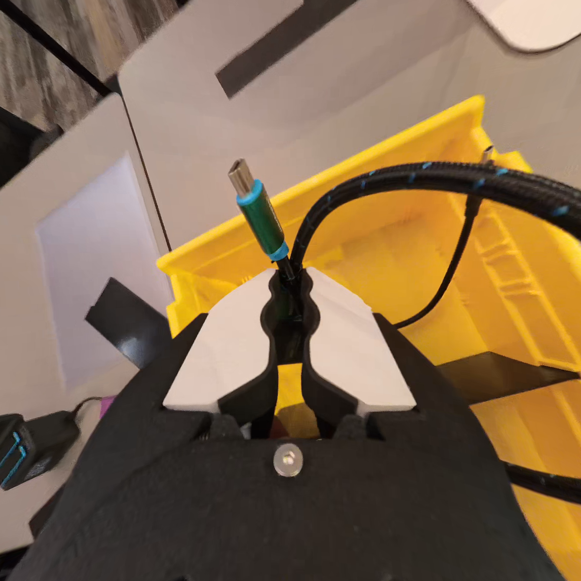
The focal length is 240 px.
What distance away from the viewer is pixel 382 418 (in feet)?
0.198

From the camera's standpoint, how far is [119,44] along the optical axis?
4.845ft

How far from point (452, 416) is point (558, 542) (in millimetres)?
230

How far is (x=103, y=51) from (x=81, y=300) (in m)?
2.083

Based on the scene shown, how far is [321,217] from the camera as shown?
0.317ft

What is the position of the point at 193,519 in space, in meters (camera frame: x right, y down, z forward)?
(-0.017, 0.039, 0.041)

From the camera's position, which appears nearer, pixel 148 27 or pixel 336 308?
pixel 336 308

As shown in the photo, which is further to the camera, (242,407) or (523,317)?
(523,317)

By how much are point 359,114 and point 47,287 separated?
0.504 meters

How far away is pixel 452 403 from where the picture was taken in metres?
0.063

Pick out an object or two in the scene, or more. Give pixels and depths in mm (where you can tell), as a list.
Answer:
- black divider (503, 367): 159 mm
- yellow bin (408, 257): 217 mm
- cord (444, 283)
- small metal plug (487, 154): 125 mm
- thinner black cable (452, 267)
- purple block (106, 405)

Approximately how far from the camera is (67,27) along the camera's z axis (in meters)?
1.666

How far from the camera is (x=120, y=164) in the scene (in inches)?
14.09

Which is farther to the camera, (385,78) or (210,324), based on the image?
(385,78)

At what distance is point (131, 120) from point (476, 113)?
425 millimetres

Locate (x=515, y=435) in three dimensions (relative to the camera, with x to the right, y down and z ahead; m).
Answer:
(0.167, 0.107, 0.180)

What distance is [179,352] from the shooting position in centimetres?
7.7

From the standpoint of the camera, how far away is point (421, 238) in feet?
0.707
